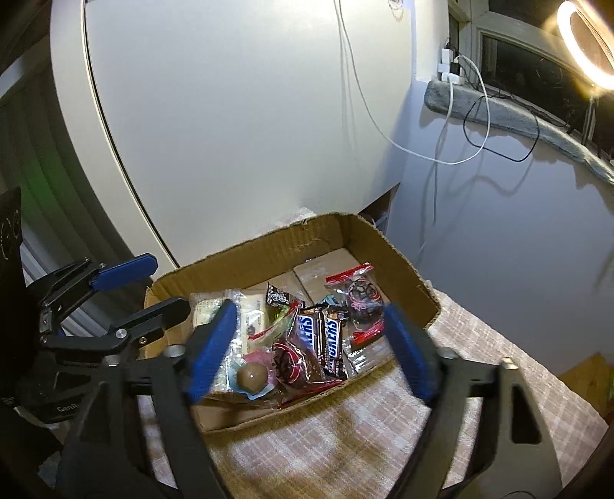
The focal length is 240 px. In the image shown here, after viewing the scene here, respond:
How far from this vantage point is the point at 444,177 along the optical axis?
0.552 metres

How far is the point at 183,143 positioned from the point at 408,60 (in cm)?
53.9

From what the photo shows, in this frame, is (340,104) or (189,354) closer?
(189,354)

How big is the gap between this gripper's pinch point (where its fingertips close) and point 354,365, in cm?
11.9

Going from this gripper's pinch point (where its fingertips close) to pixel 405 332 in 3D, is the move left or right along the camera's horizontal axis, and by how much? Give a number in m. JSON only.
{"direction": "right", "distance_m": 0.039}

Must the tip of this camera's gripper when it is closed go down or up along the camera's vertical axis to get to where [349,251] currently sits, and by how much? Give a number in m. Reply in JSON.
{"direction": "up", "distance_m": 0.024}

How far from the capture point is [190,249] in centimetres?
30.1

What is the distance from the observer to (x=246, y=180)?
31.5 cm

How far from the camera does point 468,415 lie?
0.145 meters

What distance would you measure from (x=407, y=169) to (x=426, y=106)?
0.694 ft

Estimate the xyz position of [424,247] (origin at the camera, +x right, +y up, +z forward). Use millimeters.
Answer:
(390, -17, 724)

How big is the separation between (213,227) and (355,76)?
351 mm

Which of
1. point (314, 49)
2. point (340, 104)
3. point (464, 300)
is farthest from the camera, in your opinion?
point (464, 300)

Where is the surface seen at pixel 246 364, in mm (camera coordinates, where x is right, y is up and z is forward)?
(-51, -100, 171)

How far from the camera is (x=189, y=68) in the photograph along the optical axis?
17.7 centimetres

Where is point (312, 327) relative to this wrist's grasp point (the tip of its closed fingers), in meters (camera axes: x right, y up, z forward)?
(0.003, -0.036, 0.064)

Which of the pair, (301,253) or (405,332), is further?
(301,253)

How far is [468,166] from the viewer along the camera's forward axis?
47.7 centimetres

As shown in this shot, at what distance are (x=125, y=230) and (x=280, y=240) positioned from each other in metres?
0.187

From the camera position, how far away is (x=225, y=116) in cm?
24.3

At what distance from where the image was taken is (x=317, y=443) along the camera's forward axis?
154 millimetres

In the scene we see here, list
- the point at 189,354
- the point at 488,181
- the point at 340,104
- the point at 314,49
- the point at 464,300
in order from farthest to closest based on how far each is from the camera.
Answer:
the point at 464,300, the point at 488,181, the point at 340,104, the point at 314,49, the point at 189,354

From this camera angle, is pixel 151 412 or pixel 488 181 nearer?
pixel 151 412

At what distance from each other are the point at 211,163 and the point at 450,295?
32.24 inches

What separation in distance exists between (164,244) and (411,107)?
2.053ft

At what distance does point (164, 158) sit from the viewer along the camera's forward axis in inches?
8.52

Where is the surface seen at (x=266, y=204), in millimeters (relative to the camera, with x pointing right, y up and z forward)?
(-65, 59, 364)
